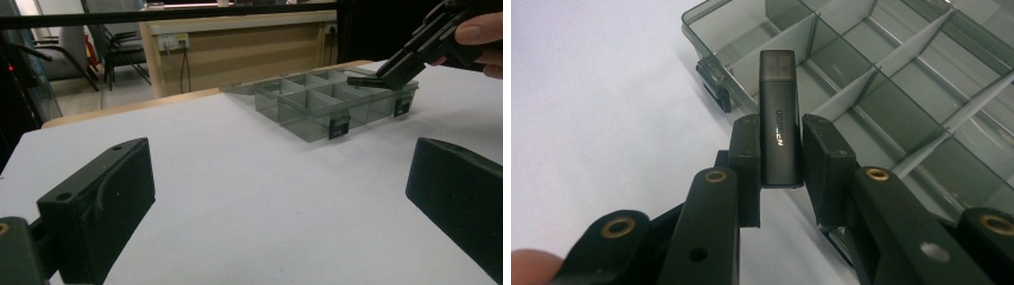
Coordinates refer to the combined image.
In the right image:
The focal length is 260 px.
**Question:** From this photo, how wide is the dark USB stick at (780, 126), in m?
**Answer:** 0.015 metres.

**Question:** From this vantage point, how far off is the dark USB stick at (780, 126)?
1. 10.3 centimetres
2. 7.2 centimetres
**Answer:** 1

